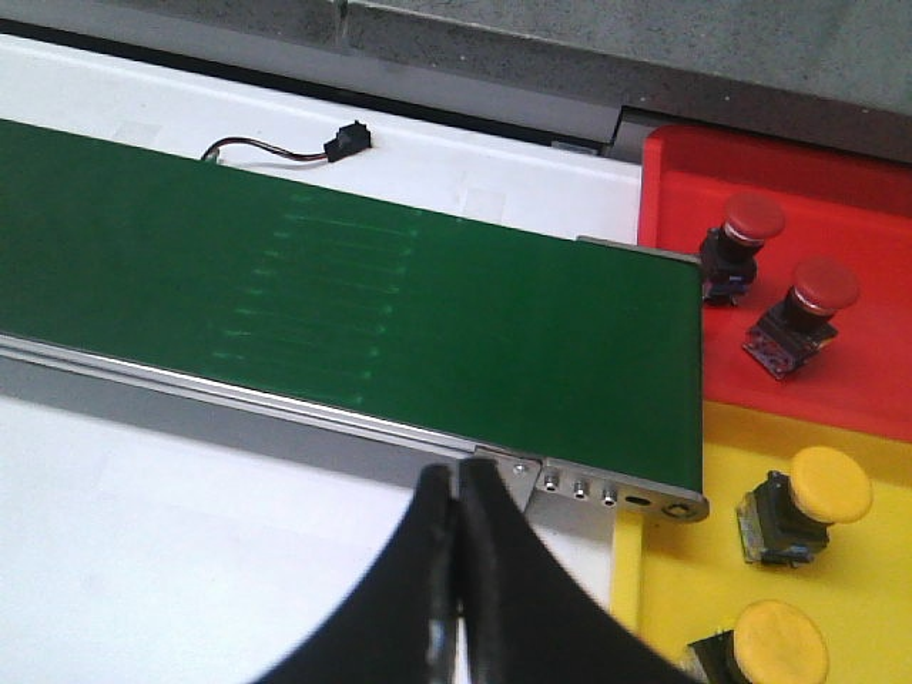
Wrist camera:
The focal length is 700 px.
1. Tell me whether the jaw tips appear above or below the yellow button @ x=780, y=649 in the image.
Above.
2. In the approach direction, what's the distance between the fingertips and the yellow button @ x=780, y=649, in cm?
About 12.5 cm.
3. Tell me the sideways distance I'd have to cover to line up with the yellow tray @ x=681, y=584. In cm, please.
Right 11.8 cm.
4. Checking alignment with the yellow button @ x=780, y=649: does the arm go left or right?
Right.
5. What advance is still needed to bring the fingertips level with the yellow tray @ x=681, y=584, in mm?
About 206 mm.
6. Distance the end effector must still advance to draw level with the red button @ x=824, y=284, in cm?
About 29.3 cm.
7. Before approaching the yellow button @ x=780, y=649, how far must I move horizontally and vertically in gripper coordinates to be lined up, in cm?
Right 12.9 cm; down 15.2 cm.
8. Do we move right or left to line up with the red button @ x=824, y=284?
Right.
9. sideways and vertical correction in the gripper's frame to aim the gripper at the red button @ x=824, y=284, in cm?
Right 20.9 cm; down 4.9 cm.
